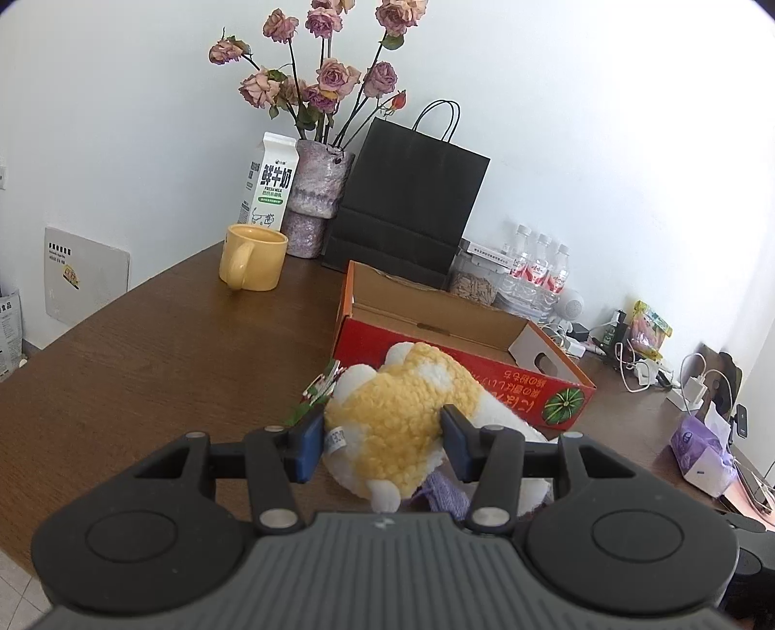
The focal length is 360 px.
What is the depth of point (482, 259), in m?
0.70
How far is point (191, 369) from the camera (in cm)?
30.2
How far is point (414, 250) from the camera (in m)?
0.73
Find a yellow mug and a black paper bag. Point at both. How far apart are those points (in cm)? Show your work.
Yellow mug: pixel (254, 250), depth ≈ 47.2 cm
Black paper bag: pixel (412, 186), depth ≈ 68.9 cm
Offset in the image plane ≈ 29.2 cm
Depth offset = 68.9 − 47.2 = 21.7 cm
Total distance = √(offset in the image plane² + depth offset²) = √(29.2² + 21.7²) = 36.4 cm
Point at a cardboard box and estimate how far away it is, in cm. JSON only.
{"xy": [536, 377], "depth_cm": 38.0}
